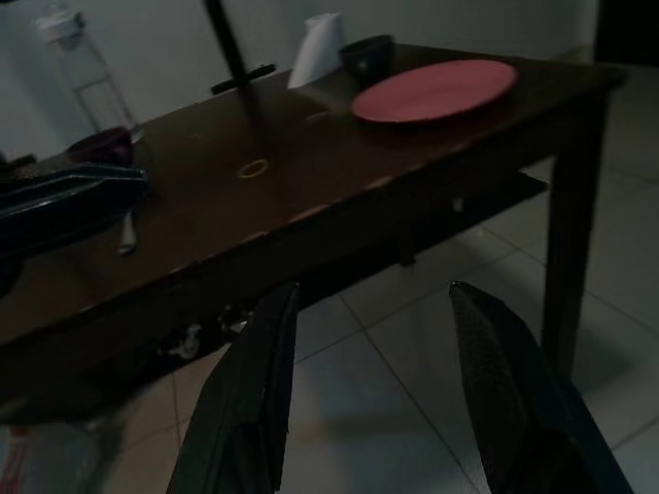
Query: Could you estimate how far the spot at 376,360 is from the camera (m)?
Result: 1.048 metres.
Query: Please tell me whether the spot at 234,244 or the spot at 499,109 is farther from the camera.
Result: The spot at 499,109.
Query: Is the gap between the camera and the spot at 628,328 smaller than 0.48 metres? (yes/no)
Result: No.
Query: Distance between the spot at 396,355 and the spot at 234,244 please
Use m.
Result: 0.769 metres.
Query: Could you work out the distance between the spot at 118,261 and the spot at 376,360 (m)?
Result: 0.767 metres.
Query: How far from the camera would you say the spot at 118,261 is (m)?
Result: 0.412 metres.
Query: How far off is the spot at 589,421 from whoever took this picture (m)?
Result: 0.069 metres.
Query: Let me know the depth of the spot at 396,355. Use m.
Result: 1.046 metres.
